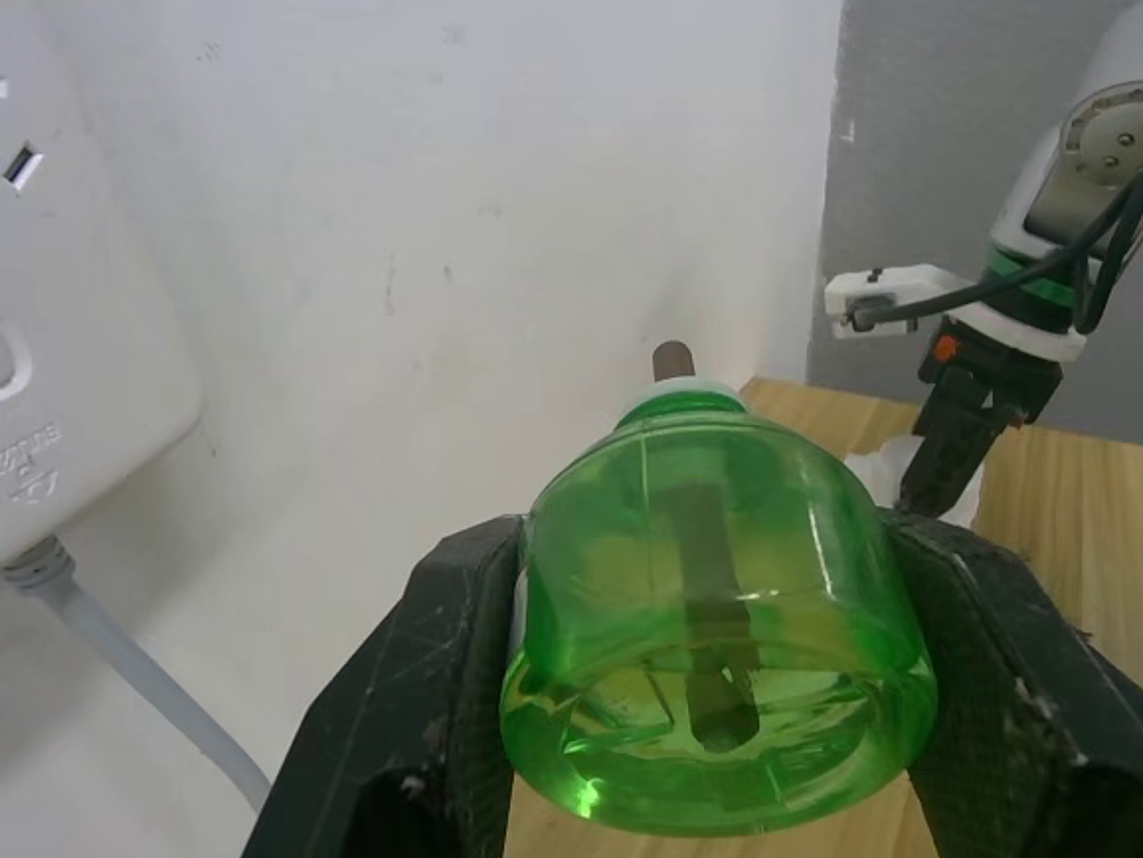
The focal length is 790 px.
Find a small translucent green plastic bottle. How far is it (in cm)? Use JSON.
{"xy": [714, 631], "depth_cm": 6.7}
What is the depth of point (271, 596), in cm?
24.4
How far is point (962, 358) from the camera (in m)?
0.36
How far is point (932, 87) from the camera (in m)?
0.62
